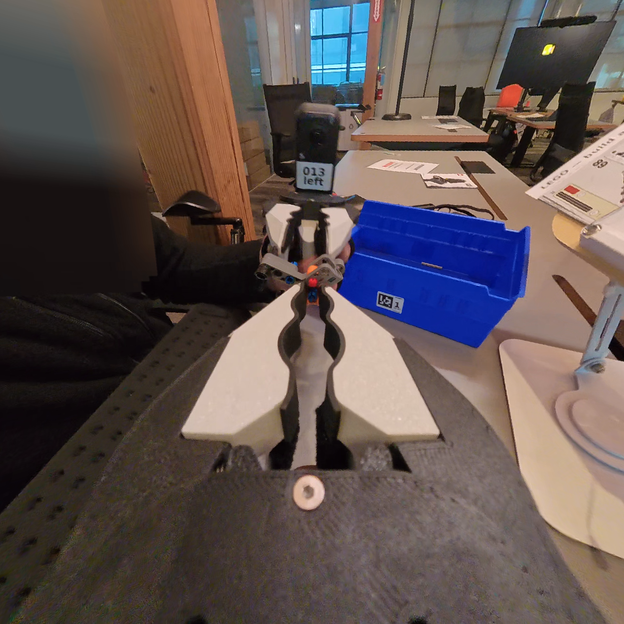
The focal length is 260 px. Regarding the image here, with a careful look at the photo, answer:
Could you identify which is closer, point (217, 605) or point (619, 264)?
point (217, 605)

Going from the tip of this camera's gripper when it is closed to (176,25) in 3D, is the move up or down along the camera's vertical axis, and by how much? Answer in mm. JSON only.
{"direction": "up", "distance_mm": 477}

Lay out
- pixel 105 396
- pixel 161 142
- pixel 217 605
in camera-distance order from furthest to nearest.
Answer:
pixel 161 142
pixel 105 396
pixel 217 605

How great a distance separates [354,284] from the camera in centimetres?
40.8

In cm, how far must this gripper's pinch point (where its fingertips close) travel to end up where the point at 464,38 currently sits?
765.3

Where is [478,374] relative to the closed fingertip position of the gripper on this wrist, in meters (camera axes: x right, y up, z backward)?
(0.208, -0.094, -0.175)

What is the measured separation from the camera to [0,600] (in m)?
0.179

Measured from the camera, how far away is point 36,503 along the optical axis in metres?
0.221

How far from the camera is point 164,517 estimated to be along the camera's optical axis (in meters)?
0.046

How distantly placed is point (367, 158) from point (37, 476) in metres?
1.615

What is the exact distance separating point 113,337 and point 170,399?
1.002ft

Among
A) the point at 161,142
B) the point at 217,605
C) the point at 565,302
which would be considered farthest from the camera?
the point at 161,142

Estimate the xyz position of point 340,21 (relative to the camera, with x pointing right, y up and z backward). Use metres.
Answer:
(0.517, 5.351, -4.819)

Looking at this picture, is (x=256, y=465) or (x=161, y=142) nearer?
(x=256, y=465)

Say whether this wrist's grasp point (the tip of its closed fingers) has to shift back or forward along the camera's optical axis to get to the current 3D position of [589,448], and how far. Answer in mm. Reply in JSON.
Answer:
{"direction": "forward", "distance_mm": 98}

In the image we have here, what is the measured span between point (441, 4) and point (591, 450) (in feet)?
25.073

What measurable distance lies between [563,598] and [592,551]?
0.912ft

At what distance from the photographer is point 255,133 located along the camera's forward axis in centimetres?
365.9

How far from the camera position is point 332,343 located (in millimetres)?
105

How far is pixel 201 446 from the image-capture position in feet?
0.199

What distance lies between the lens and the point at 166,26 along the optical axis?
1.464 feet

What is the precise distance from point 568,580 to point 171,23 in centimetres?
72.8

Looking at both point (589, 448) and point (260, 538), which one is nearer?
point (260, 538)

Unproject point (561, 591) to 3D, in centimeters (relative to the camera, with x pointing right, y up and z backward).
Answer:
(4.0, -4.4, -4.1)

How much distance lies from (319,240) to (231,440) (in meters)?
0.204

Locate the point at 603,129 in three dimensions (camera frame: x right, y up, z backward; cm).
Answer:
(320.6, 200.5, -288.1)

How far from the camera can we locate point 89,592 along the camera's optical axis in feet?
0.125
